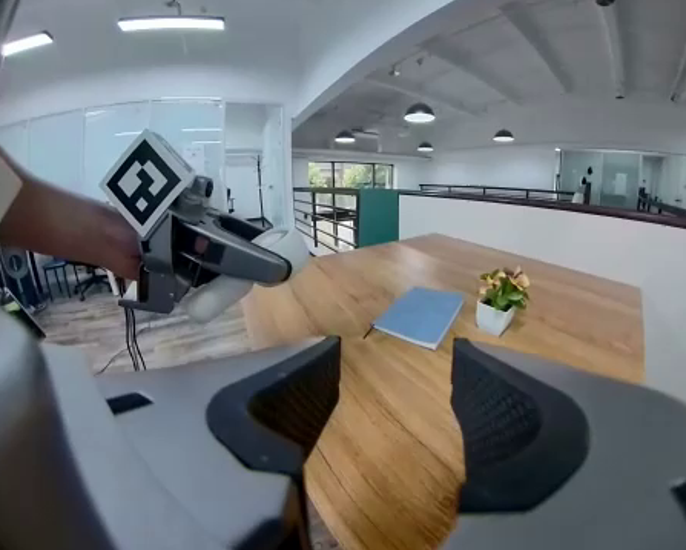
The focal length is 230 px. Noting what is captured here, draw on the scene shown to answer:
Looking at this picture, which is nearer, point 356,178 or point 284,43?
point 284,43

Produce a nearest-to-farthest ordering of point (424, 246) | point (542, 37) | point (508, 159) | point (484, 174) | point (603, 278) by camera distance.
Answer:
point (603, 278), point (424, 246), point (542, 37), point (508, 159), point (484, 174)

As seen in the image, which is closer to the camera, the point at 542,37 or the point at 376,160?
the point at 542,37

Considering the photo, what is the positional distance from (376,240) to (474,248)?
1.126m

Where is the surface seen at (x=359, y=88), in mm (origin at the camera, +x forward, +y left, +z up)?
(4142, -172, 4120)

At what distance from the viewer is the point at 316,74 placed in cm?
242.2

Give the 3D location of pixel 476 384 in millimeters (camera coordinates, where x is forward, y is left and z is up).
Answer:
(77, -48, -45)

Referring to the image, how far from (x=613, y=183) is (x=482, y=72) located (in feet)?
12.922

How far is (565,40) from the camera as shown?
1.302 metres

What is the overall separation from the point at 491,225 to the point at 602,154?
5666 millimetres

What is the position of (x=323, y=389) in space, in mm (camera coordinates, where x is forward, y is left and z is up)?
(93, 9, -46)

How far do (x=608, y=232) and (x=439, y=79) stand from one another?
16.751 ft

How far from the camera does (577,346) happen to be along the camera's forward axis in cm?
32.5

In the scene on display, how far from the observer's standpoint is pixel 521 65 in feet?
7.690

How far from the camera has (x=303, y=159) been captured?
551.1 centimetres

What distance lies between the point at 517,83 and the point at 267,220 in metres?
6.767

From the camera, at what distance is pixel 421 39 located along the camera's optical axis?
3.552 ft

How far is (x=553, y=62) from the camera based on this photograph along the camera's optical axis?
1.906 meters

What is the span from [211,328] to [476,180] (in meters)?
6.533

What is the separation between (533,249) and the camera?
0.752 metres

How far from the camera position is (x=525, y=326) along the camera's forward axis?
1.391 feet

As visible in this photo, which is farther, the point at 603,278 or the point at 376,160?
the point at 376,160

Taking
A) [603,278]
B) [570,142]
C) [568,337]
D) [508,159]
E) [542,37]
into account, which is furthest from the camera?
[508,159]
